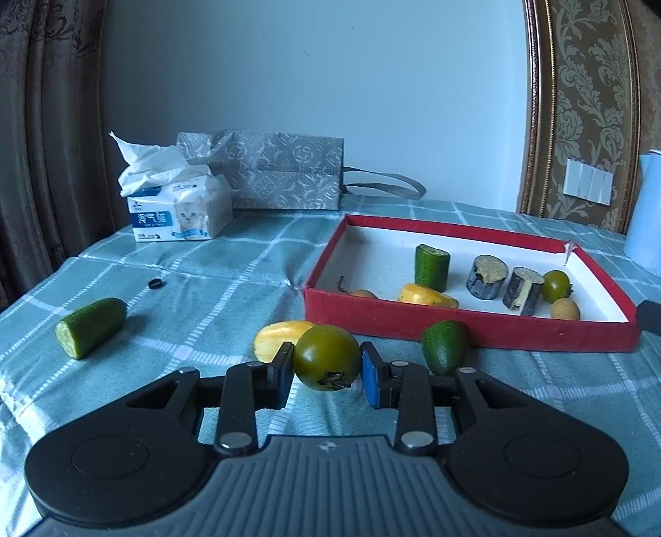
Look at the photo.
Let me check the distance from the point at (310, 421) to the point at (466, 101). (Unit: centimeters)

76.5 cm

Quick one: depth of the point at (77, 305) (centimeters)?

24.5 cm

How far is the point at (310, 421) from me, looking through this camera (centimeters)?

15.9 cm

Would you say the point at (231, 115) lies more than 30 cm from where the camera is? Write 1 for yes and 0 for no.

1

